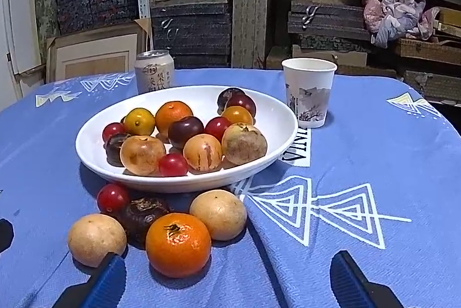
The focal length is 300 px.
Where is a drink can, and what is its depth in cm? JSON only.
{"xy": [155, 67], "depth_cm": 43.2}
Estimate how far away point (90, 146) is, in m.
0.316
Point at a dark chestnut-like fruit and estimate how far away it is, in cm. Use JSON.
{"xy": [185, 129], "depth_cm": 31.0}
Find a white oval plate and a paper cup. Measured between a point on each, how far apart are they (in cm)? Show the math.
White oval plate: at (277, 122), depth ≈ 36.0 cm
Paper cup: at (307, 76), depth ≈ 34.8 cm
Difference in the image plane ≈ 6.9 cm
Depth difference = 36.0 - 34.8 = 1.2 cm
Distance = √(difference in the image plane² + depth difference²) = √(6.9² + 1.2²) = 7.0 cm
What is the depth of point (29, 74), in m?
1.327
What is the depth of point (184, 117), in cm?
32.1
